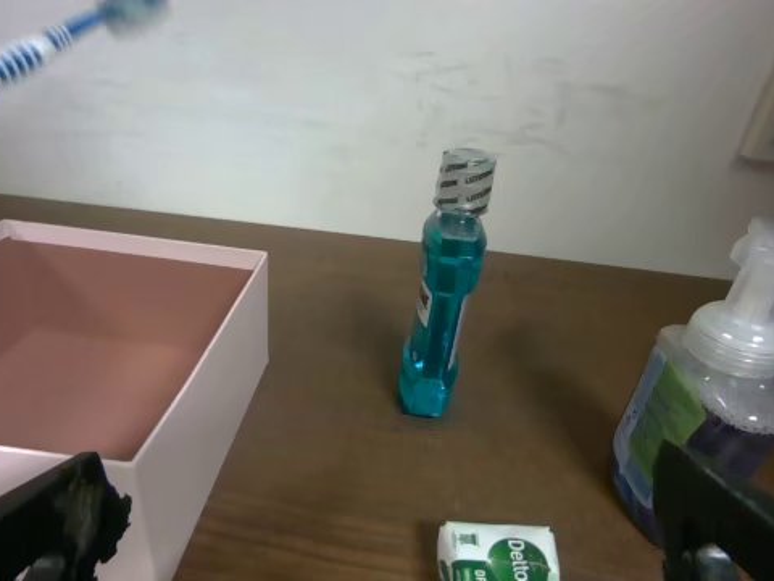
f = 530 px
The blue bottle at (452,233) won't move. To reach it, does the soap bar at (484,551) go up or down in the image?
up

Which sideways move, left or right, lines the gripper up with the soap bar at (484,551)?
right

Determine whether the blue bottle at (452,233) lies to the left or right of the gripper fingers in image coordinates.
right

